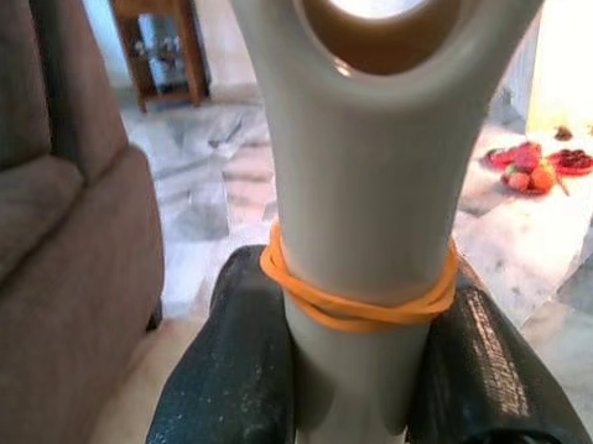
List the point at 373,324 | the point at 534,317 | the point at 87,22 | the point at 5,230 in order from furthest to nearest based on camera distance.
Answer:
the point at 534,317 → the point at 87,22 → the point at 5,230 → the point at 373,324

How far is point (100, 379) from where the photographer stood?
0.929 metres

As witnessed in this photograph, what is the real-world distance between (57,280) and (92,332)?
122 mm

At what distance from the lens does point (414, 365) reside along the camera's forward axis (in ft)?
0.232

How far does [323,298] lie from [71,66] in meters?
0.990

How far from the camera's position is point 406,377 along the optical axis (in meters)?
0.071

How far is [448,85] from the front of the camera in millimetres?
73

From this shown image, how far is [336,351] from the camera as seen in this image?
0.214 ft

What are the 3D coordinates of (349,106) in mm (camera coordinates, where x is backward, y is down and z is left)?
(-73, -17, -8)

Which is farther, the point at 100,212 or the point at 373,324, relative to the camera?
the point at 100,212

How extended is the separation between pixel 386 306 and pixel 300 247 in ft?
0.042

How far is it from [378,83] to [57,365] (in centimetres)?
87.2

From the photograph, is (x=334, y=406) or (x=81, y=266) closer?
(x=334, y=406)

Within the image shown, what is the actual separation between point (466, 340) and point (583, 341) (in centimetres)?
123.4

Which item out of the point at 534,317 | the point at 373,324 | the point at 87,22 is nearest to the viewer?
the point at 373,324

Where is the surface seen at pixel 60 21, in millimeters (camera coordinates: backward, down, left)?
(-902, -352, 415)

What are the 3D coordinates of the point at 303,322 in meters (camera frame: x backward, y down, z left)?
(-0.065, 0.013, -0.001)

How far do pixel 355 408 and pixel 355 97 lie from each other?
0.045 meters

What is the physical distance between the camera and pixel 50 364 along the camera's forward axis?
0.798 meters

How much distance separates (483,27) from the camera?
0.071 metres

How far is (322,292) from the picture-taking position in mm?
61

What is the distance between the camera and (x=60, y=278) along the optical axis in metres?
0.827

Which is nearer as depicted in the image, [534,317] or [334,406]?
[334,406]
